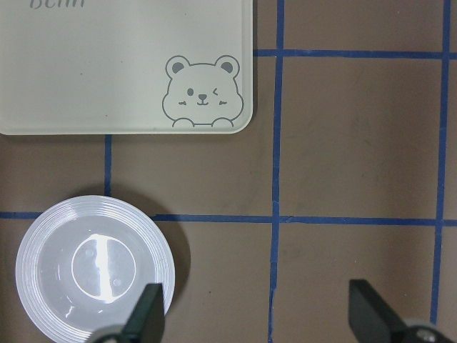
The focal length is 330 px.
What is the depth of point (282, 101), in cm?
47.4
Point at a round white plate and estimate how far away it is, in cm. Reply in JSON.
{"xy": [89, 255], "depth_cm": 48.0}
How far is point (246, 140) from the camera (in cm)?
47.7
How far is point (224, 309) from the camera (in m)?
0.49
